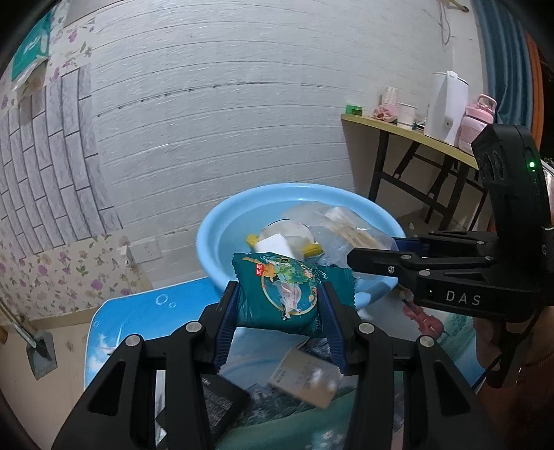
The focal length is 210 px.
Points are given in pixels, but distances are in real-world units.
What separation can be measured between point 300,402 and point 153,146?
0.689 m

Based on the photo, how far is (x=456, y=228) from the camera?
1305mm

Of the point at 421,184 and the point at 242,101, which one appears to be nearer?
the point at 242,101

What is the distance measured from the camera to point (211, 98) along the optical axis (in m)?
0.526

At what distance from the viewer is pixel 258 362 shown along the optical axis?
0.649 ft

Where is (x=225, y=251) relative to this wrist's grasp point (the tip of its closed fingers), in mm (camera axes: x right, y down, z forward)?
(-68, -9, 138)

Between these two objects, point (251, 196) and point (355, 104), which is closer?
point (251, 196)

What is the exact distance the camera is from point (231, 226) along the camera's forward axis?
0.296m

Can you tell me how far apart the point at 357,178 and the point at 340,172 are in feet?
0.409

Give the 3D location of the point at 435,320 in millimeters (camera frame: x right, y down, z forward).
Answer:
(222, 126, 220)

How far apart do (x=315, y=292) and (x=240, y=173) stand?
0.655m

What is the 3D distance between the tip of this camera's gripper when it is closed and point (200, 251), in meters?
0.114

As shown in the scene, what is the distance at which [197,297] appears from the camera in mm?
274

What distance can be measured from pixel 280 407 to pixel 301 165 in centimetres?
77.3

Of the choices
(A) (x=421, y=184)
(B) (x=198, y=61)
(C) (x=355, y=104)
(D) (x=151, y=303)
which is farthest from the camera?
(A) (x=421, y=184)

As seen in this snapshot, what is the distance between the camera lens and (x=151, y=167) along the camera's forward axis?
55.5 cm

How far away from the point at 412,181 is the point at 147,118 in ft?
4.643

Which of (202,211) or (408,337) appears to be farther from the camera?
(202,211)

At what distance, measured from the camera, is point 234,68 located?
49.7 cm

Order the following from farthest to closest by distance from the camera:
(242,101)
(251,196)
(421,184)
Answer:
(421,184) > (242,101) > (251,196)

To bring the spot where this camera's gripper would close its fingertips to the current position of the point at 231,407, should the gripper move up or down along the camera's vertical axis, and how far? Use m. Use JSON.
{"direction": "down", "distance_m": 0.121}

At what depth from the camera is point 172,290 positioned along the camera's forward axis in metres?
0.282

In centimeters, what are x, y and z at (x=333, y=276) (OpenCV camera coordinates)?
(3.6, 2.9, 13.1)

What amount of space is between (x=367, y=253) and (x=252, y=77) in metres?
0.653

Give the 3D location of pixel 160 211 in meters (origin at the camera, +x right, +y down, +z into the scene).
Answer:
(-0.403, -0.068, 0.645)

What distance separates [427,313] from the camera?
0.232m

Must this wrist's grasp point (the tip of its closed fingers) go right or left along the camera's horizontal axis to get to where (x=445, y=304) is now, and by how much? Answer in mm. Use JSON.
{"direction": "right", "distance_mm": 81}
